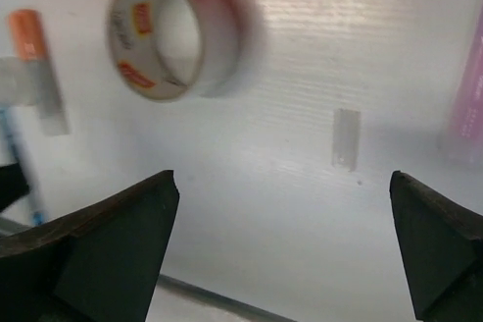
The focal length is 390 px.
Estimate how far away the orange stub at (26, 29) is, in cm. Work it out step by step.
Physical size ≈ 4.5 cm
Edge pixels: (21, 9), (33, 59)
Size in pixels = √((33 - 21)² + (59 - 9)²) = 51 px
Distance = focal length · physical size / size in pixels = 390 · 4.5 / 51 = 34.4 cm
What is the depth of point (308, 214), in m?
0.292
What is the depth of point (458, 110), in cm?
23.1
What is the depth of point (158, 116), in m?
0.325
